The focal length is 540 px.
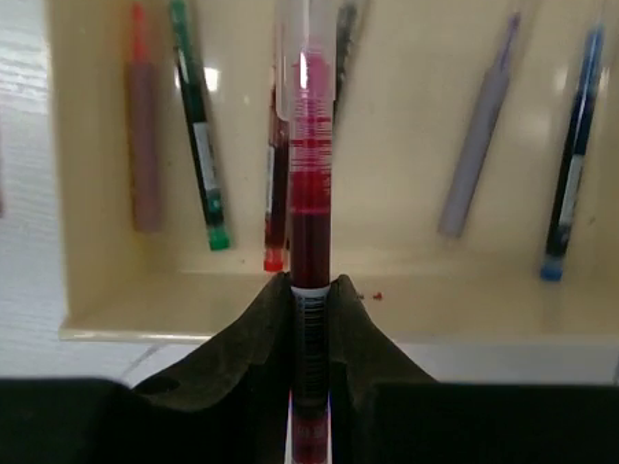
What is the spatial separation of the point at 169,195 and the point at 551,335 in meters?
0.174

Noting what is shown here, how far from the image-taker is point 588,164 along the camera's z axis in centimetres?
24.0

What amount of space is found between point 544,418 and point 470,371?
0.253 m

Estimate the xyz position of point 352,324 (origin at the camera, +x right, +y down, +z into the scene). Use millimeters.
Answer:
(8, 18, 106)

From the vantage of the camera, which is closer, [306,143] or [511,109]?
[306,143]

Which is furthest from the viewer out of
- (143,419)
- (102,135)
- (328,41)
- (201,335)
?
(102,135)

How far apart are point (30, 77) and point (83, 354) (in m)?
0.137

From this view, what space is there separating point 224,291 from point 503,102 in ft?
0.494

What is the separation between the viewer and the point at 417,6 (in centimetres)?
23.3

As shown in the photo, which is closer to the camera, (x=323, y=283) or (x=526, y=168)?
(x=323, y=283)

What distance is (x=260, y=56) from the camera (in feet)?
0.790

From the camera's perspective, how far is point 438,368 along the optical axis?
10.64 inches

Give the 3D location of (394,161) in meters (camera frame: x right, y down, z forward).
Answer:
(0.039, -0.033, 0.247)

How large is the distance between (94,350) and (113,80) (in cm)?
13.6

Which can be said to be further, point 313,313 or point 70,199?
point 70,199

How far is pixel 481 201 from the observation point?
0.248 m

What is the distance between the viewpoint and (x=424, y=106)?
24.1cm

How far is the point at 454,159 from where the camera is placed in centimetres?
24.5

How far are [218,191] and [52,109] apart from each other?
0.082 m

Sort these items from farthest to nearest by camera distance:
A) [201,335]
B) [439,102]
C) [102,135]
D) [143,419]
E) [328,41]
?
[439,102]
[102,135]
[201,335]
[328,41]
[143,419]

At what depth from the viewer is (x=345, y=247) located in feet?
0.838

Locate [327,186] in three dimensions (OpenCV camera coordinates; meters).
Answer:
(0.004, -0.011, 0.123)

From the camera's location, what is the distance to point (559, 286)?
236 millimetres
